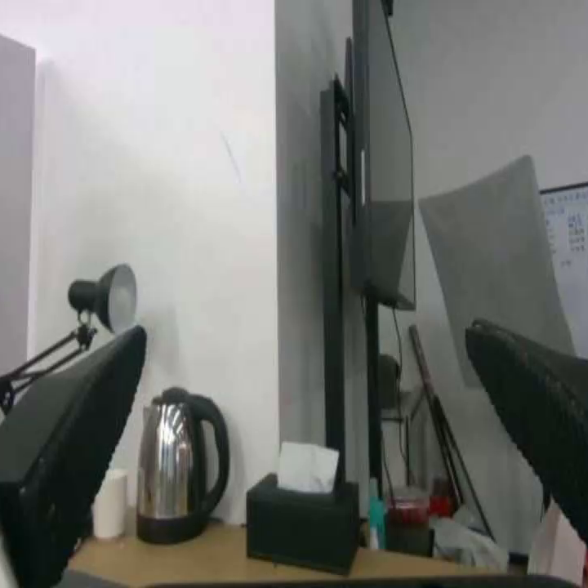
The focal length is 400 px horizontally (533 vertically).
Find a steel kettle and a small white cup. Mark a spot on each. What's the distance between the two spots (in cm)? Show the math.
Steel kettle: pixel (175, 505), depth: about 82.0 cm
Small white cup: pixel (109, 507), depth: about 82.3 cm
Offset in the image plane: about 13.6 cm
Depth offset = 82.3 - 82.0 = 0.3 cm
Total distance = sqrt(offset in the image plane^2 + depth offset^2) = sqrt(13.6^2 + 0.3^2) = 13.6 cm
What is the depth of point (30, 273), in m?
1.205
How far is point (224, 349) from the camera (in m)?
0.931
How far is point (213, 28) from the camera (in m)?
0.971
